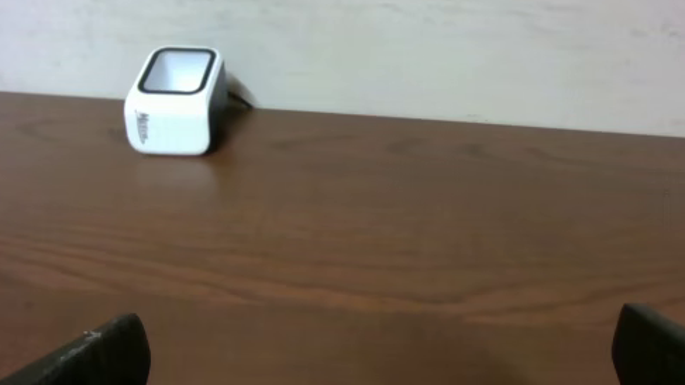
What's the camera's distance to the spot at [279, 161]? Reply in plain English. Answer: The scene depth at the spot at [279, 161] is 0.491 m.
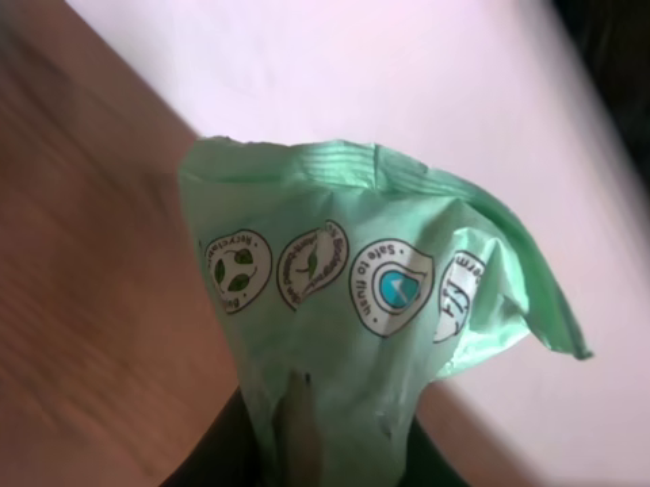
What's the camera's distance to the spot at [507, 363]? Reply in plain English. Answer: The scene depth at the spot at [507, 363] is 0.694 m.
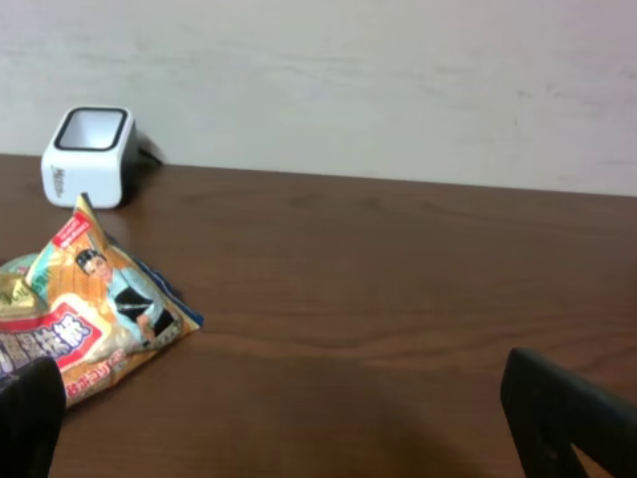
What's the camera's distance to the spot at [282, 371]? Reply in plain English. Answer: The scene depth at the spot at [282, 371] is 0.301 m.
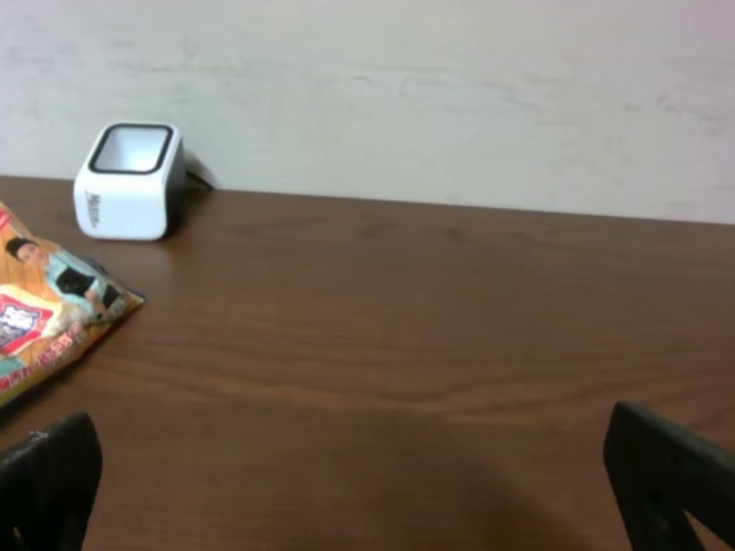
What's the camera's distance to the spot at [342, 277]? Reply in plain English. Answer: The scene depth at the spot at [342, 277] is 0.445 m.
